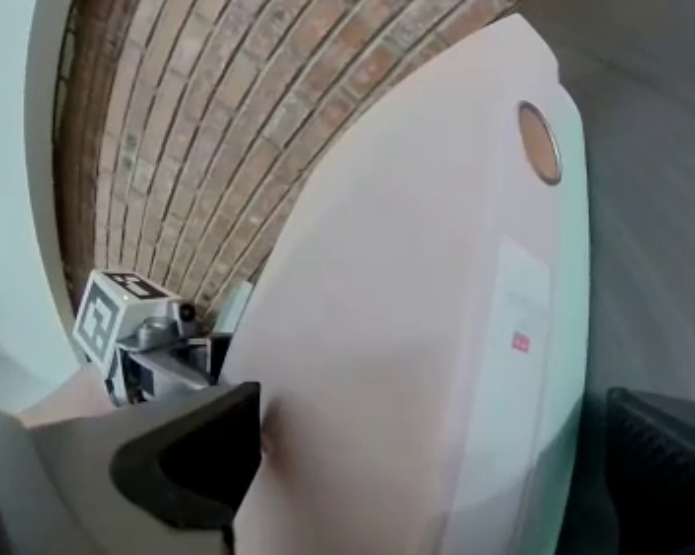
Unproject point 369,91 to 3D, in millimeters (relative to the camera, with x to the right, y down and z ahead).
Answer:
(25, -324, 468)

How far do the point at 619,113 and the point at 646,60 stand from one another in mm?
55

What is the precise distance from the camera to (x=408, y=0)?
34.2cm

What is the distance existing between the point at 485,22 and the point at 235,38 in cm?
42.1

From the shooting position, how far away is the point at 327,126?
533 mm

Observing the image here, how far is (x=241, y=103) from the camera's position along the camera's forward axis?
20.58 inches

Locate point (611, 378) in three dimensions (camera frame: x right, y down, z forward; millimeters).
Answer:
(91, 39, 77)

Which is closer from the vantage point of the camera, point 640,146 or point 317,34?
point 640,146

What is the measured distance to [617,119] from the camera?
110mm

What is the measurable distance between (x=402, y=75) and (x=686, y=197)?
1.581ft

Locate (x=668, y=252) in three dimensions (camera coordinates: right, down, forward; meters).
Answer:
(0.121, -0.007, 0.072)

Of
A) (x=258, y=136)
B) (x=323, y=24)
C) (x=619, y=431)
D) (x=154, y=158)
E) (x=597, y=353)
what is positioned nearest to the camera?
(x=619, y=431)

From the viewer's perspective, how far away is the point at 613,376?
7.7cm

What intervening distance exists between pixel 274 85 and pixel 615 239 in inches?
22.57

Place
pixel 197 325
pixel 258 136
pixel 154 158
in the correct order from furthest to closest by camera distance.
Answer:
pixel 154 158 → pixel 258 136 → pixel 197 325

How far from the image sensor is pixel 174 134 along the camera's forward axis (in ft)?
1.948

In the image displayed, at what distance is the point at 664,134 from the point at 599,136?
38 mm

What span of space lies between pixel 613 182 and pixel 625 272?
0.051m

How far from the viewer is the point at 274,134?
565mm

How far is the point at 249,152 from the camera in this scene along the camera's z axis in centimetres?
60.4

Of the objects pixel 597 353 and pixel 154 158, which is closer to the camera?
pixel 597 353

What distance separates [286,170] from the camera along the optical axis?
2.043 ft

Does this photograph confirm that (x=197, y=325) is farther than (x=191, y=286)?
No
